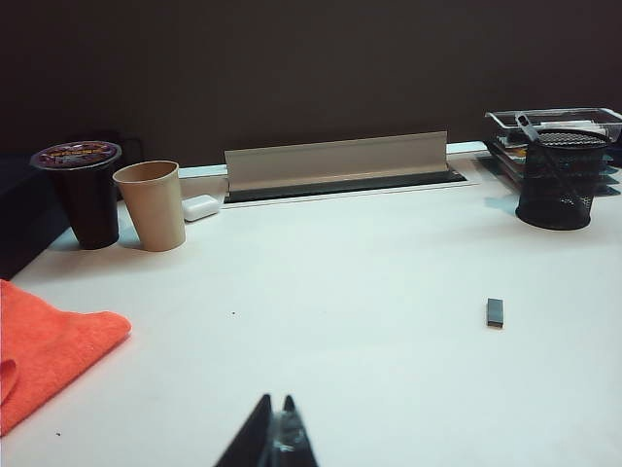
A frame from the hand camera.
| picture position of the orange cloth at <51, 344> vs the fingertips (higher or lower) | higher |
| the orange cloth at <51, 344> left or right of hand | left |
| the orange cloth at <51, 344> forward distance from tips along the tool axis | 21.4 centimetres |
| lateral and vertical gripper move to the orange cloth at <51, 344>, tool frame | left by 21.8 centimetres; down by 18.2 centimetres |
